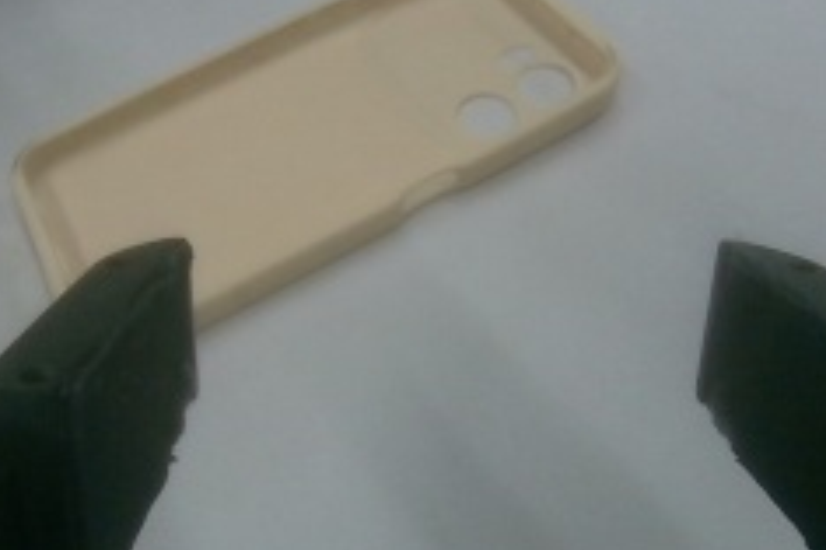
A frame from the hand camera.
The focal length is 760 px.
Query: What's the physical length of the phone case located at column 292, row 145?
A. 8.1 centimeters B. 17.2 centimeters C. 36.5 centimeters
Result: B.
